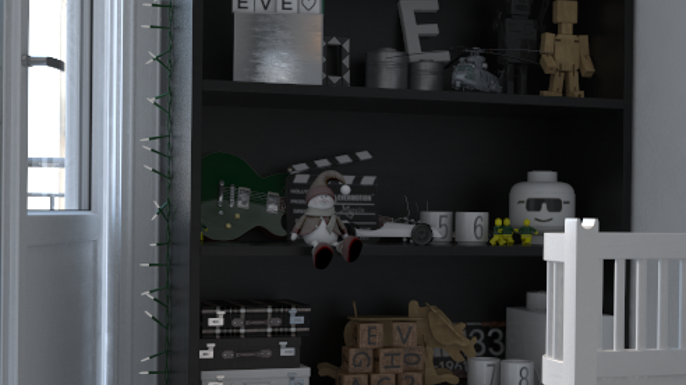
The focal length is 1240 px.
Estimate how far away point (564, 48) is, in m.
2.61
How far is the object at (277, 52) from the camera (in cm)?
239.7
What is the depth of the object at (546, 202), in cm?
264.7
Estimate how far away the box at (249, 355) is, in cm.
245.5
